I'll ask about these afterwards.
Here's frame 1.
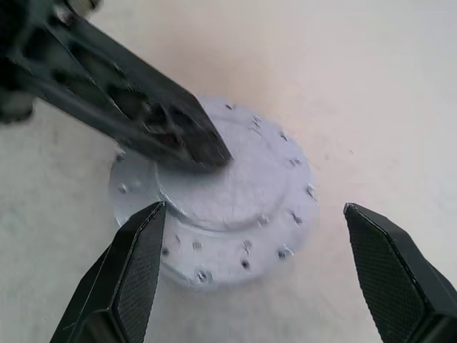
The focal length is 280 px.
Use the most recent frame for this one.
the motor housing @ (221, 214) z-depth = 10.7 centimeters.
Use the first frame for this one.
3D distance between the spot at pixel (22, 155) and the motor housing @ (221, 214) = 9.5 centimeters.
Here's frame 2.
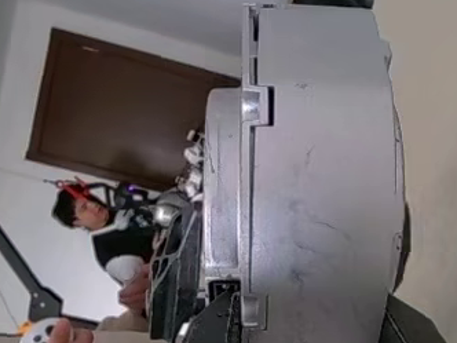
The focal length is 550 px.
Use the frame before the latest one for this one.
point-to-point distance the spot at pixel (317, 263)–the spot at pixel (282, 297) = 2.2 centimeters.
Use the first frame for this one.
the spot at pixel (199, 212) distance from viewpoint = 10.6 centimeters.
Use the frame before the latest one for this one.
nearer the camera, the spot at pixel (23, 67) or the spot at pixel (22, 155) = The spot at pixel (23, 67).
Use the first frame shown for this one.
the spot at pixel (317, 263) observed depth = 12.9 centimeters.
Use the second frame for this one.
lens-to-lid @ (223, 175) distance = 9.8 centimeters.
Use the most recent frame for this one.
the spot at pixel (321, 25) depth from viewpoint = 10.3 centimeters.
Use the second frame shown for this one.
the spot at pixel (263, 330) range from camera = 8.9 centimeters.
